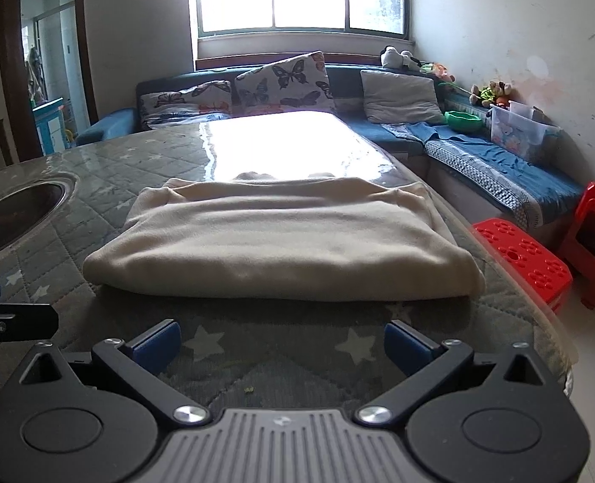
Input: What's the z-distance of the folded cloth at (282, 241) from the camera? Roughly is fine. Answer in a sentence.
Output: That's 9 inches.
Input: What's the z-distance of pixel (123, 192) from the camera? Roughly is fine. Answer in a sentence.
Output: That's 14 inches.
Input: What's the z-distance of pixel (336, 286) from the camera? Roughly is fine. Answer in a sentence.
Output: That's 8 inches.
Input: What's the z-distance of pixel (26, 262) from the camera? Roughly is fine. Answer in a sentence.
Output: That's 9 inches.
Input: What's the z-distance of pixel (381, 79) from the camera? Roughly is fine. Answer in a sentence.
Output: That's 78 inches.
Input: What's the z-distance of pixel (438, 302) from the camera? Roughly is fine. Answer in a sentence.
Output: That's 8 inches.
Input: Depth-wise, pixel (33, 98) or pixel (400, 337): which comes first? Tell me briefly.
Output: Pixel (400, 337), I think.
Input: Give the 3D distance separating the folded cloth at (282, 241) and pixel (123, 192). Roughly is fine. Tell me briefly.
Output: Around 10 inches.
